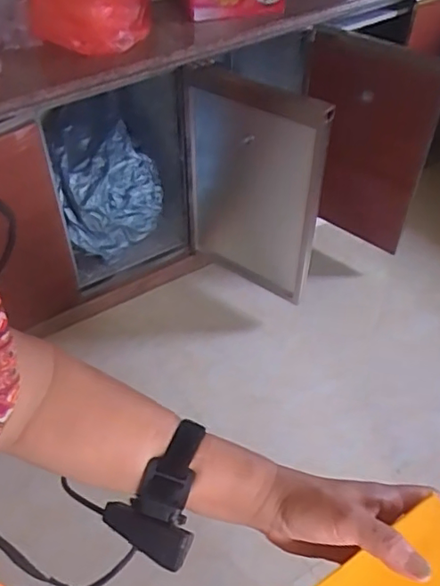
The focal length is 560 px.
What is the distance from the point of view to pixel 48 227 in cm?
138.5

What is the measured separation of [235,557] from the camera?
120.4 centimetres

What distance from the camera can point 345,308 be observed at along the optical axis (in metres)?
1.881

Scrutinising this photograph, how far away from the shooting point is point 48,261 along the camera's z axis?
4.730ft

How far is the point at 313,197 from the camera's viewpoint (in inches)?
66.51

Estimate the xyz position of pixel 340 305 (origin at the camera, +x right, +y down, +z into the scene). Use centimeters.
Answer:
(40.3, 4.3, 189.2)

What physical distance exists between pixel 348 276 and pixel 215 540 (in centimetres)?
115.0

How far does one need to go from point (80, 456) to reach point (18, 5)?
4.215ft

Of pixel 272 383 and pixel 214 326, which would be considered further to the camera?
pixel 214 326

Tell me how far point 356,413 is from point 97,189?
0.975 meters

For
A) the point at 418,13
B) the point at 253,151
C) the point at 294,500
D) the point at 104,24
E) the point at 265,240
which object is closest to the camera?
the point at 294,500

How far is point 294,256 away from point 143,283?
0.547 m

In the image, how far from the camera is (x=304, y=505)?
385 millimetres

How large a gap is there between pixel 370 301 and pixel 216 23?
3.657ft

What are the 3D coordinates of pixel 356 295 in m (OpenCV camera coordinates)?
(0.466, 0.010, 1.937)

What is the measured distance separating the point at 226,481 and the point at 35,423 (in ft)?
0.472

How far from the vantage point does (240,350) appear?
5.699ft

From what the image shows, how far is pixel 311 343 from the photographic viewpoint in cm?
173.4

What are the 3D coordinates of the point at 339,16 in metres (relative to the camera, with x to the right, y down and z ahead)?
(0.451, -1.048, 2.161)

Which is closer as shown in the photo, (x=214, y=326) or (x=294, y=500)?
(x=294, y=500)

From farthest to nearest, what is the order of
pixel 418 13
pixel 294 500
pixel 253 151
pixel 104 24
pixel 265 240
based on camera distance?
pixel 418 13 > pixel 265 240 > pixel 253 151 > pixel 104 24 > pixel 294 500

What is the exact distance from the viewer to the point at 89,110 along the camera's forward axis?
158.5 cm

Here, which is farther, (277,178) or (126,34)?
(277,178)
